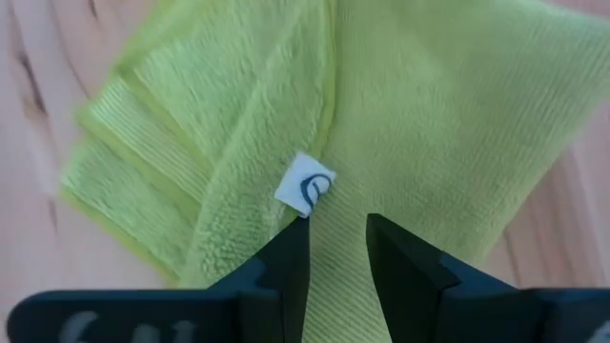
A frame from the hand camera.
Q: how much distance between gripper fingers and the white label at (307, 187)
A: Approx. 2.1 centimetres
